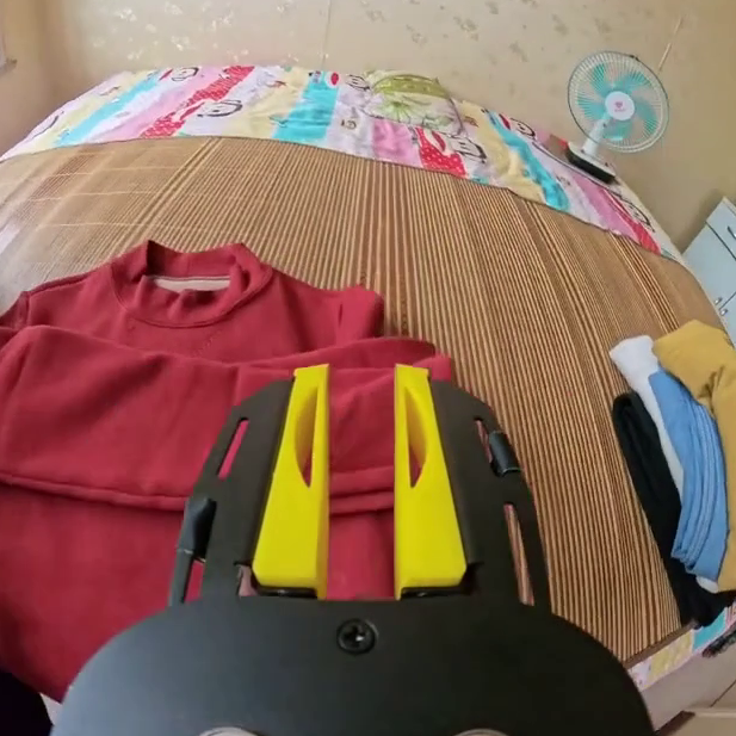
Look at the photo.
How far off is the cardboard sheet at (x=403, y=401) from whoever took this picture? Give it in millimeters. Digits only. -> not visible
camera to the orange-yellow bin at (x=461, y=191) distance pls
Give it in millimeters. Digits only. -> not in frame
Is it point (x=138, y=551) or point (x=79, y=254) that's closer to the camera? -> point (x=138, y=551)
Estimate the camera's range to the mat at (x=500, y=297). Give it in millimeters. Digits only. -> 467
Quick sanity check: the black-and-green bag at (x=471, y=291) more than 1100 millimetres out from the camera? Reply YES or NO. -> not in this picture
Give a pixel on the red shirt, and its distance along the optical axis in millimeters. -> (x=142, y=440), 247 millimetres
camera to point (x=581, y=160) distance pls
Give it in millimeters. Digits only. -> 989
